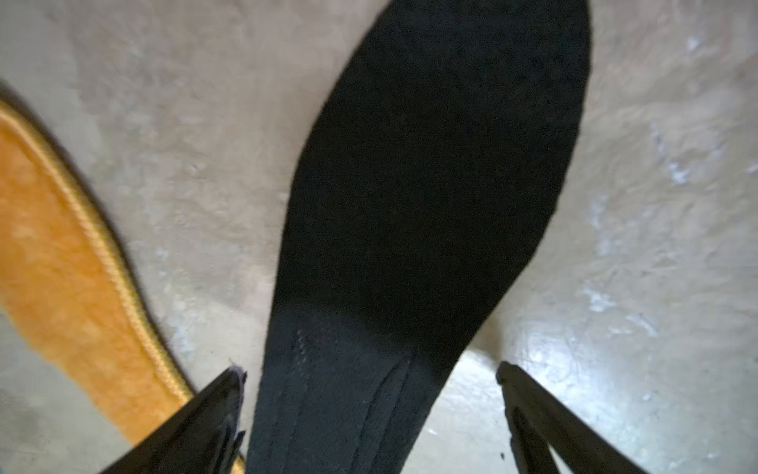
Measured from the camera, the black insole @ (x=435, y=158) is 8.4 cm away.
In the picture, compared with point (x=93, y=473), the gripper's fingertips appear higher.
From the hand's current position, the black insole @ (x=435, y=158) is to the right.
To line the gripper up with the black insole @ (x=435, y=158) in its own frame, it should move 1.9 cm to the right and 7.0 cm up.
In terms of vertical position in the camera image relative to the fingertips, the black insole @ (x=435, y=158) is further up.
